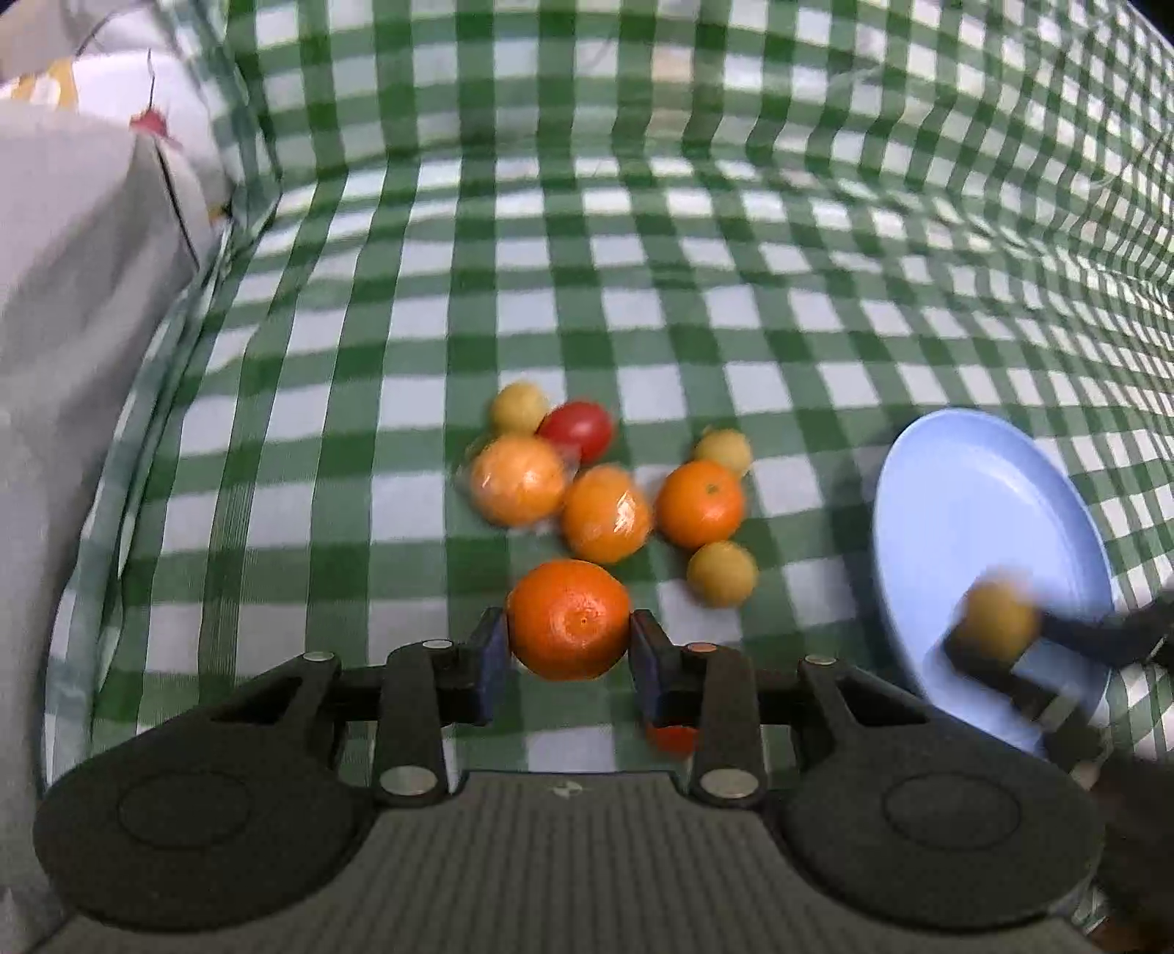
(1) With the gripper at the image centre, which of its sides is less likely to bump the green checked cloth near x=808, y=227, left or right?
Solution: Left
(2) If a horizontal line swept up the image from its bottom edge, which would it touch first, the red tomato near x=580, y=425 or the yellow fruit near x=723, y=571?
Solution: The yellow fruit
(3) For the slowest grab of the green checked cloth near x=808, y=227, should the gripper parked at the right or left edge of the picture be used?
Solution: Left
